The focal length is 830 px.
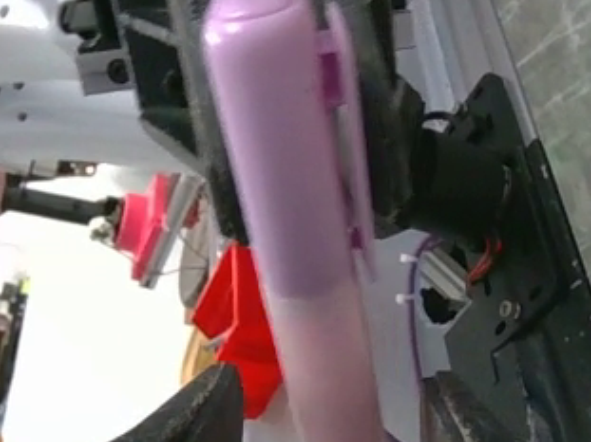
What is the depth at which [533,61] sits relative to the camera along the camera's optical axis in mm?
545

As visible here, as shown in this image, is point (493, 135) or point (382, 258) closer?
point (493, 135)

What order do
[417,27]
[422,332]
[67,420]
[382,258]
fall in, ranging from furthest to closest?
[67,420], [417,27], [382,258], [422,332]

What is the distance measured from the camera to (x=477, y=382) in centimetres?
49.7

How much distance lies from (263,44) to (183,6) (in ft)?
0.125

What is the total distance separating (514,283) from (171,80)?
0.344 metres

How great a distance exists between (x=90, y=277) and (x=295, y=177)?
3.310 m

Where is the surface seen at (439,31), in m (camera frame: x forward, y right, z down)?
(0.687, 0.121, -0.156)

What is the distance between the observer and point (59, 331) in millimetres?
3122

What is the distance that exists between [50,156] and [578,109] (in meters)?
0.310

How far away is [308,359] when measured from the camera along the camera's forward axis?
0.125 meters

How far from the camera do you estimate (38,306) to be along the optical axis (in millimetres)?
3182

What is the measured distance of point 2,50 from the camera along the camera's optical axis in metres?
0.375

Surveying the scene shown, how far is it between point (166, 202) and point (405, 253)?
943 mm

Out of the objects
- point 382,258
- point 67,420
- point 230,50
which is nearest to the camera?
point 230,50

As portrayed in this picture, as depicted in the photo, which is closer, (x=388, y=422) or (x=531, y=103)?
(x=531, y=103)

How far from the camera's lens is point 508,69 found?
572 millimetres

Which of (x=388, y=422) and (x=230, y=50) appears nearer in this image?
(x=230, y=50)

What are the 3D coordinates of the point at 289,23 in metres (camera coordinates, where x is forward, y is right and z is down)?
(0.104, 0.000, -0.024)

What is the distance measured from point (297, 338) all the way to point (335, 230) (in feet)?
0.061

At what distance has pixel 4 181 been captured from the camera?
3.559ft

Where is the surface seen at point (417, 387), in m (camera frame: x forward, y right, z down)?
(0.562, 0.085, 0.116)

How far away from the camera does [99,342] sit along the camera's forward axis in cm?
313.5
